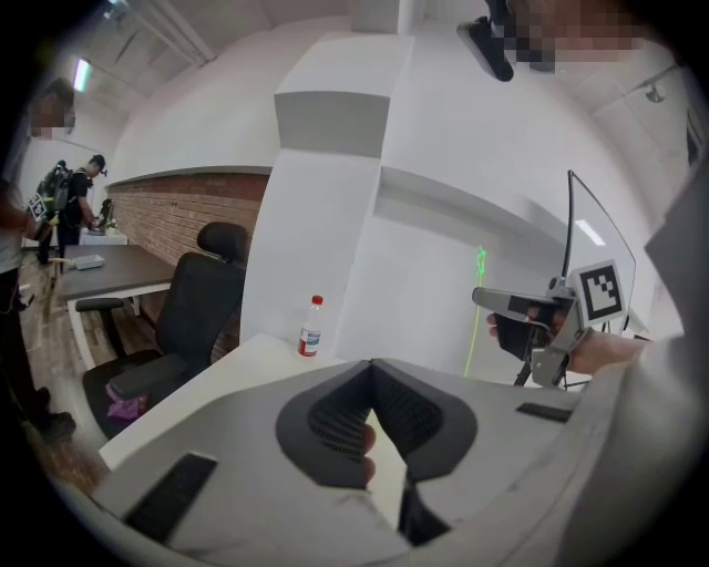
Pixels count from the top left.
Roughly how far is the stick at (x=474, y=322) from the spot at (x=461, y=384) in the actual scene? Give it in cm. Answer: 75.9 centimetres
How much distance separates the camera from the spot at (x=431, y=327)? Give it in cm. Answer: 65.8 centimetres
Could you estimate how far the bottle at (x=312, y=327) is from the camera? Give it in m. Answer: 0.499 metres
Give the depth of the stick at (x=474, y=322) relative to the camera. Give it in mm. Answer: 649 millimetres
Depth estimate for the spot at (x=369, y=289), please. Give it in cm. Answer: 64.6 centimetres
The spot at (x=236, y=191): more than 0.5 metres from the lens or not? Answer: yes
